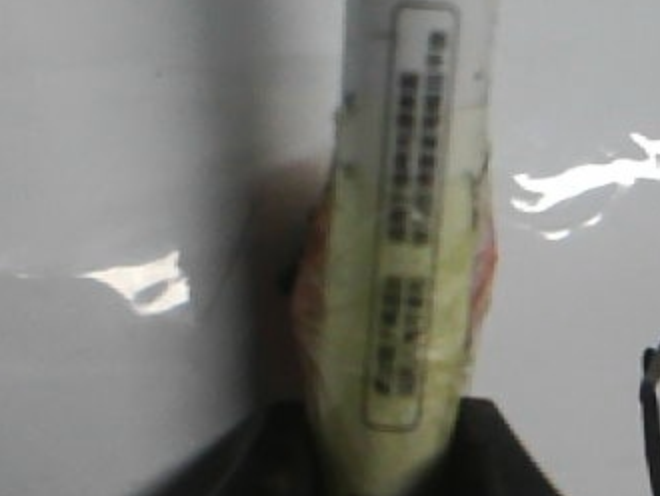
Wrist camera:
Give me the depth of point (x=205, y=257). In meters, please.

0.115 m, roughly.

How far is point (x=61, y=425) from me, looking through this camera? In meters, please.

Close to 0.110 m.

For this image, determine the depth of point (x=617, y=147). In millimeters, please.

The camera is 144 mm from point (x=617, y=147).

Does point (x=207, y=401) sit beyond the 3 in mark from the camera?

Yep.

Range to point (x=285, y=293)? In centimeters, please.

Point (x=285, y=293) sits about 12.1 cm away.

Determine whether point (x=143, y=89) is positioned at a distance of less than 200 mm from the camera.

Yep.

